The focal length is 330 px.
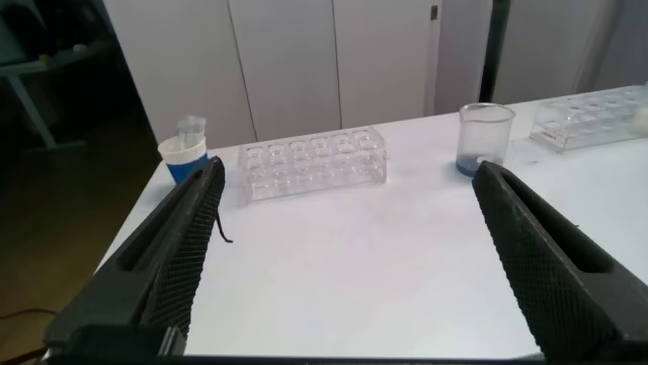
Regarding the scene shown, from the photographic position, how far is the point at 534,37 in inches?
61.57

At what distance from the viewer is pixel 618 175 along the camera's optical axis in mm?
501

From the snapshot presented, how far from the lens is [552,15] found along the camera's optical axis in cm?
150.7

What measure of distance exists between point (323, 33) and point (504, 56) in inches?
37.99

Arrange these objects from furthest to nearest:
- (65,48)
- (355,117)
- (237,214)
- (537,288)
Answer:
(65,48) → (355,117) → (237,214) → (537,288)

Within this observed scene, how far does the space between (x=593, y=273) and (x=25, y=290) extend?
6.799 feet

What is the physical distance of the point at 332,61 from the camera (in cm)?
137.8

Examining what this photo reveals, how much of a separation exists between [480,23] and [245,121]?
39.64 inches

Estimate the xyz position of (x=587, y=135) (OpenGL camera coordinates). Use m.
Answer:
(0.510, 0.087, -0.613)

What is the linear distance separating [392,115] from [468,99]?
34.3 centimetres

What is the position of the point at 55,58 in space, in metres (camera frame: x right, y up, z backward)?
(-2.383, 1.115, -2.935)

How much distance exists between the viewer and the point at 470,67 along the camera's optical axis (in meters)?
1.317

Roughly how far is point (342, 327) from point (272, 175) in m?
0.269

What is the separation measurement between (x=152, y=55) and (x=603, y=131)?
4.225ft

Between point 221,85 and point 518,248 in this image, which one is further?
point 221,85

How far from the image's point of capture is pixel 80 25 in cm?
305.2

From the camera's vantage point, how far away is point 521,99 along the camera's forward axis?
5.678 ft

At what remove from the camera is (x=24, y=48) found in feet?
9.618

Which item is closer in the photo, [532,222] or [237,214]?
[532,222]

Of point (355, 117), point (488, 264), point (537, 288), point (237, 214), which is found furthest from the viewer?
point (355, 117)

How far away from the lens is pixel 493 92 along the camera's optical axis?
1.731 metres

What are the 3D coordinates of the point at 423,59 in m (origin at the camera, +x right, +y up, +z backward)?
(0.374, 0.432, -1.156)

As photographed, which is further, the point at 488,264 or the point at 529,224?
the point at 488,264
